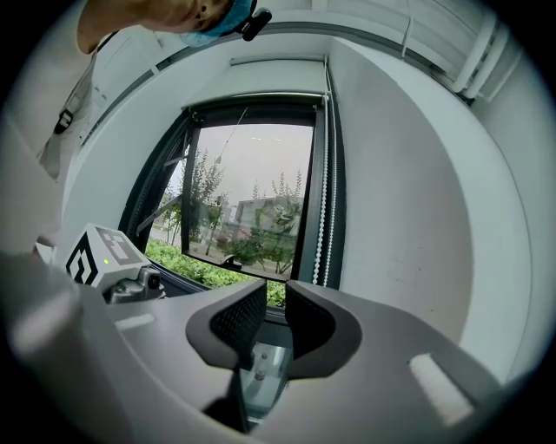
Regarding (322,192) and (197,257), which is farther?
(197,257)

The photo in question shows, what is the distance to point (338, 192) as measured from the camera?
28.2cm

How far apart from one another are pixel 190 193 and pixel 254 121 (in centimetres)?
49.5

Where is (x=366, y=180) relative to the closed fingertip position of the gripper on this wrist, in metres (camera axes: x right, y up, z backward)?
(0.151, 0.117, -0.081)

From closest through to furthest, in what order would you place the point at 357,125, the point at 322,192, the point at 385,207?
the point at 385,207, the point at 357,125, the point at 322,192

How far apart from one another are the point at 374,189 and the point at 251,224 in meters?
0.510

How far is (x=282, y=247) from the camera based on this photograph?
1.912ft

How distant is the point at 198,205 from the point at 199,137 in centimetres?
38.3

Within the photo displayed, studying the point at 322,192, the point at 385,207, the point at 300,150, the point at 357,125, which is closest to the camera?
the point at 385,207

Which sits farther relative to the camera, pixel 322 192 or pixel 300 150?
pixel 300 150

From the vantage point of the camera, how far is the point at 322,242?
29.3 cm

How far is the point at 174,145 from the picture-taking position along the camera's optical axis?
0.484 meters

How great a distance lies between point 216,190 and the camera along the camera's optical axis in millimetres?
602

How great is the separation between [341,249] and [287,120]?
23.49 inches

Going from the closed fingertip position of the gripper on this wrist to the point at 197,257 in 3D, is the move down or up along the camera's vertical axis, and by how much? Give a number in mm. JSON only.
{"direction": "down", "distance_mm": 149}

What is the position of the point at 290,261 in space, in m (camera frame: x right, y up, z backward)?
(0.055, -0.193, -0.583)

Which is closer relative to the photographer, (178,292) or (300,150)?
(178,292)

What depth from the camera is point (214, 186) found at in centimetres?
60.3

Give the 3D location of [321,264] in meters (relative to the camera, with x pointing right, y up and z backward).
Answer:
(0.094, -0.097, -0.269)

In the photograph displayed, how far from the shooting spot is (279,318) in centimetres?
25.3

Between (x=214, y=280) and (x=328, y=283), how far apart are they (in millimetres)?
674

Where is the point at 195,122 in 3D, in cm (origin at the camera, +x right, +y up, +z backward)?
(-44.9, 52.7, -54.5)

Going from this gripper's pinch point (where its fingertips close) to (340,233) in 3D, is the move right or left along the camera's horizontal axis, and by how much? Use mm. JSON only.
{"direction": "right", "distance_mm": 134}

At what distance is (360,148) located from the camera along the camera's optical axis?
21.1 cm

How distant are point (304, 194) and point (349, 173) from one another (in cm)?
26.9

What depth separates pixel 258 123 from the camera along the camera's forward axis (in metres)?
0.551

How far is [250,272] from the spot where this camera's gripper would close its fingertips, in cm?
55.5
